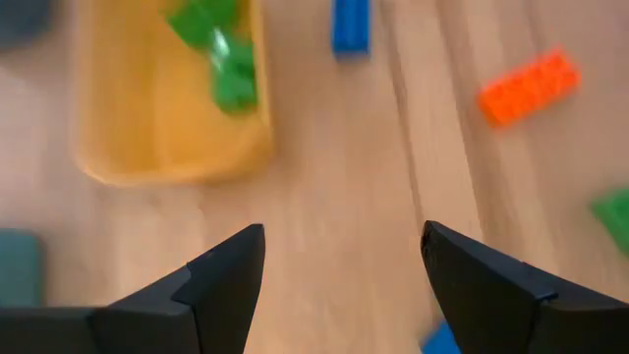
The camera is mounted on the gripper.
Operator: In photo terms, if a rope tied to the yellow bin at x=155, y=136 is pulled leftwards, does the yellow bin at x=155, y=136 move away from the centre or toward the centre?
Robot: away from the centre
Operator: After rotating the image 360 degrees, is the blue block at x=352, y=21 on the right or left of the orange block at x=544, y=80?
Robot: left
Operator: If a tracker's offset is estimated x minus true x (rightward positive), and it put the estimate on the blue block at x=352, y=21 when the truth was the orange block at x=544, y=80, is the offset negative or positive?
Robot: negative
